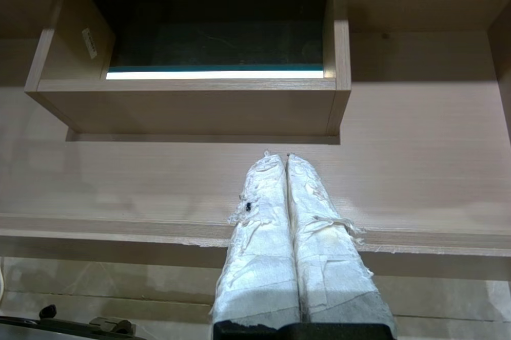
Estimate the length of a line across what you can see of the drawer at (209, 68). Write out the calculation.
True size ≈ 40.0 cm
Endpoints: (31, 68), (349, 68)
Apparent size = 349 - 31 = 318 px
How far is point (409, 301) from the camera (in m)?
0.611
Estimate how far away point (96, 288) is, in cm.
67.0
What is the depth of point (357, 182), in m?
0.451
